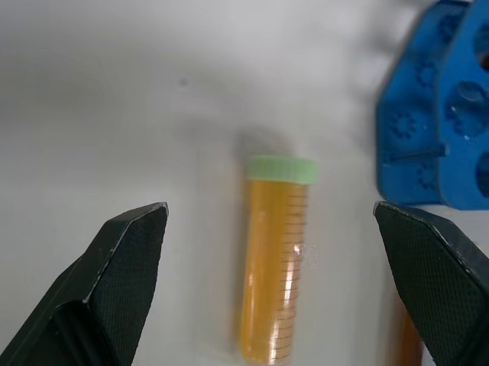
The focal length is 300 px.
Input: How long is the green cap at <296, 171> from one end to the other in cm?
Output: 4
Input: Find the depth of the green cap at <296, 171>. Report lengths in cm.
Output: 15
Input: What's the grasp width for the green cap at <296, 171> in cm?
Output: 1
